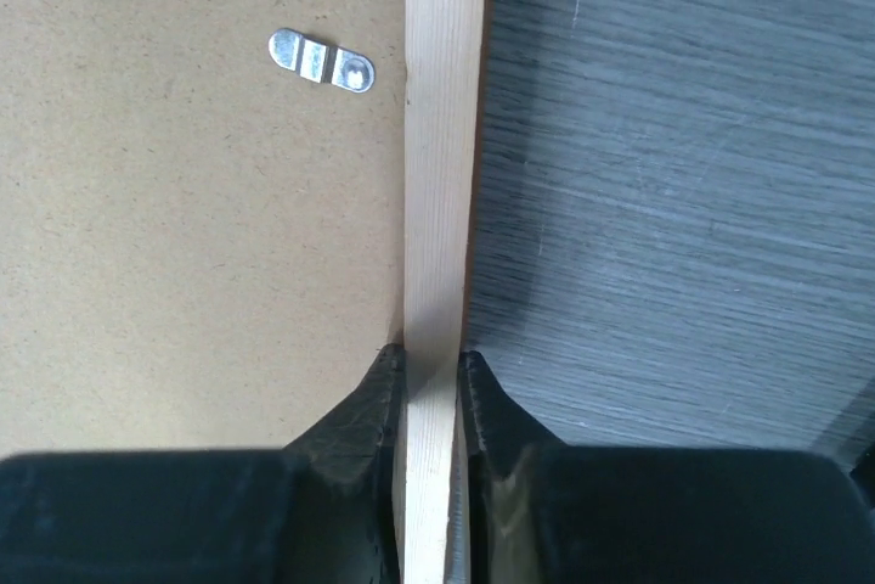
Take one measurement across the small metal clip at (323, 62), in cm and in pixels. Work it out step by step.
Actual size: about 2.4 cm
Endpoints: (269, 43), (372, 80)
Apparent size = sqrt((372 - 269)^2 + (80 - 43)^2) = 109 px
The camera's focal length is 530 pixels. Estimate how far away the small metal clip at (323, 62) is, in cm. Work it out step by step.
Distance = focal length * actual size / apparent size = 530 * 2.4 / 109 = 11.7 cm
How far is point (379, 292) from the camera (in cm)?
14.4
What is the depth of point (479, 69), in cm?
10.9
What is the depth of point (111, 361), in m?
0.169
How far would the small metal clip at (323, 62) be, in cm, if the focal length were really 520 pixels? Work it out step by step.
Distance = focal length * actual size / apparent size = 520 * 2.4 / 109 = 11.4 cm
